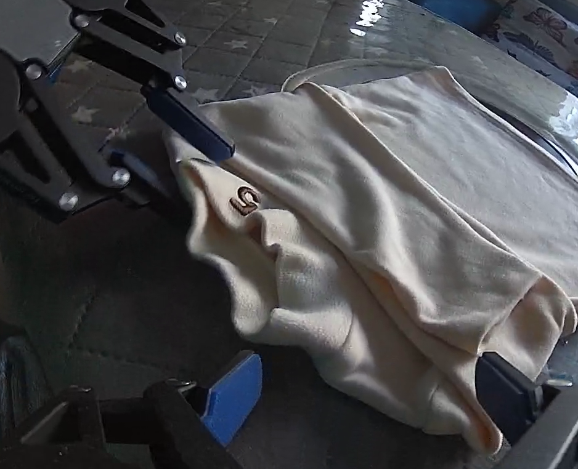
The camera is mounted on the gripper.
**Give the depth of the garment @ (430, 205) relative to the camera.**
0.261m

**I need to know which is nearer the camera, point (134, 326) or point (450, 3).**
point (134, 326)

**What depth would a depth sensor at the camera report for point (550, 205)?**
0.314m

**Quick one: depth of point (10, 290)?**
0.189m

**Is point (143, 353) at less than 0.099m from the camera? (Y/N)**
N

